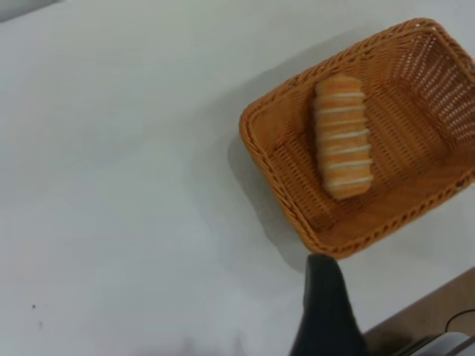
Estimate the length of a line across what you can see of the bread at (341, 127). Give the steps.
Physical span ≈ 14.4 cm
Edge pixels: (336, 75), (348, 198)
Span in pixels = √((348 - 336)² + (198 - 75)²) = 124 px
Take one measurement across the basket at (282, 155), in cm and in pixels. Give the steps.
Physical span ≈ 20.4 cm
Edge pixels: (332, 57), (424, 213)
Span in pixels = √((424 - 332)² + (213 - 57)²) = 181 px
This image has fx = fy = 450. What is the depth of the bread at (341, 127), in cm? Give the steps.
Depth = focal length × physical span / span in pixels = 450 × 14.4 / 124 = 52.3 cm
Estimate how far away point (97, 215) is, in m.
0.520
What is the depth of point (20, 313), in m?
0.479
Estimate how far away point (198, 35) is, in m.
0.632
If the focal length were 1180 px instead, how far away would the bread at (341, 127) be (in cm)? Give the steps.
Depth = focal length × physical span / span in pixels = 1180 × 14.4 / 124 = 137.0 cm
